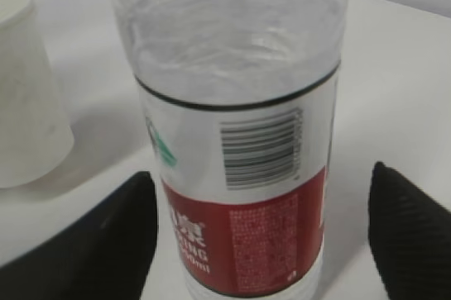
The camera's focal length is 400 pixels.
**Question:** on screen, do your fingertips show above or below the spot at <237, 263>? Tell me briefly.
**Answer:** The fingertips appear above the spot at <237, 263> in the 2D image.

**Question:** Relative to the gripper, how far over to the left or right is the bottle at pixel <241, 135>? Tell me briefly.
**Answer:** Something like 0.6 centimeters left.

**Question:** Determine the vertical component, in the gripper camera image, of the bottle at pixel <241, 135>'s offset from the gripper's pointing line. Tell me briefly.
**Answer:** Should be 2.5 centimeters up.

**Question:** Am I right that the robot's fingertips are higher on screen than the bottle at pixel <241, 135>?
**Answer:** No.

